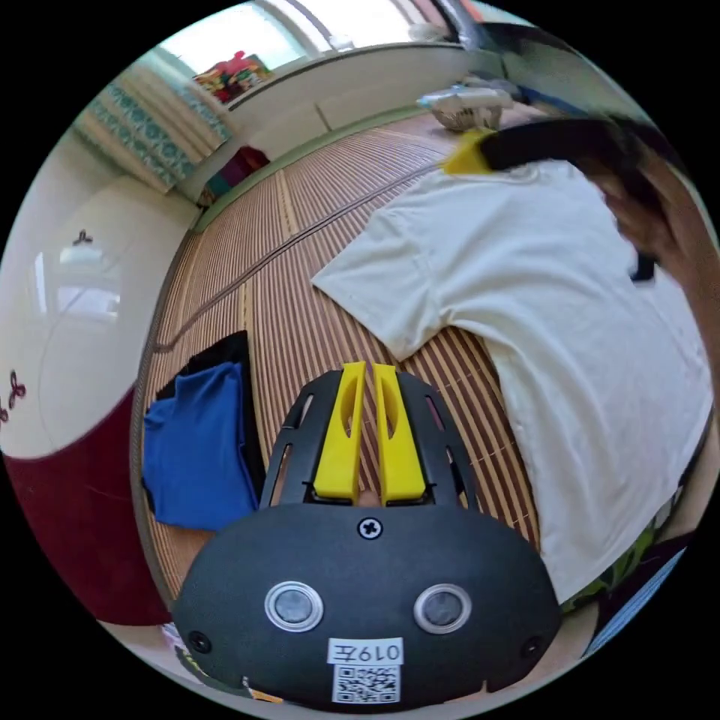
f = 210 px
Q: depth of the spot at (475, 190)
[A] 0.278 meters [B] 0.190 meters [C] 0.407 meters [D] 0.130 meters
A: [A]
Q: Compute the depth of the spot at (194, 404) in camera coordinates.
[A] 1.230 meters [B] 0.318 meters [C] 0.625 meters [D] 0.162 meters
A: [B]
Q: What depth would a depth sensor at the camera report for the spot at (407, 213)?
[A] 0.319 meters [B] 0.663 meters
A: [A]
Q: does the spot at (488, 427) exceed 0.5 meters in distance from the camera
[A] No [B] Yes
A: [A]
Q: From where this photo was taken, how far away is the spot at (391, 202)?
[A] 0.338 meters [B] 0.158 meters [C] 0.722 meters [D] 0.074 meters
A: [A]
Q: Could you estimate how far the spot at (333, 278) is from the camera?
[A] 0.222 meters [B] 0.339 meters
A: [B]
